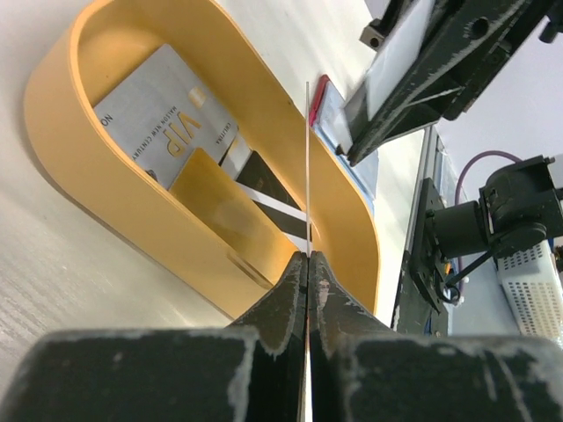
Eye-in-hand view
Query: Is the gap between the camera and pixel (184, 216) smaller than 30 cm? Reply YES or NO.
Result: YES
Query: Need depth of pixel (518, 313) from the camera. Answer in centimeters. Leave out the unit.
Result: 77.6
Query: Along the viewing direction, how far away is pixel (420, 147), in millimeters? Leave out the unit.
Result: 559
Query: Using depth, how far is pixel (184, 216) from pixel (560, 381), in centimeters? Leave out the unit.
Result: 11.3
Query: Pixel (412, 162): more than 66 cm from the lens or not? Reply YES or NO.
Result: NO
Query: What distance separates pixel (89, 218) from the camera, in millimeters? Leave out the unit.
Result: 147
